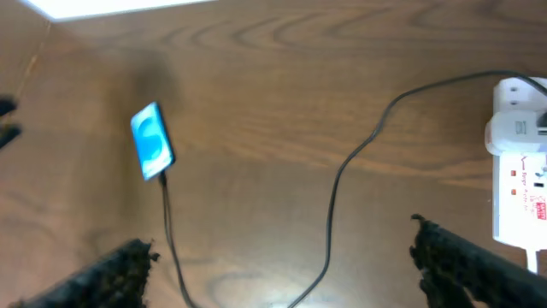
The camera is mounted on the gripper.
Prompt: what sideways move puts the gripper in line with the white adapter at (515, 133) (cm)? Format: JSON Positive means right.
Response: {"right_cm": 27.1}

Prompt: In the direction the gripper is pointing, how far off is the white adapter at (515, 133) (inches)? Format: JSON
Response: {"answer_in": 8.5}

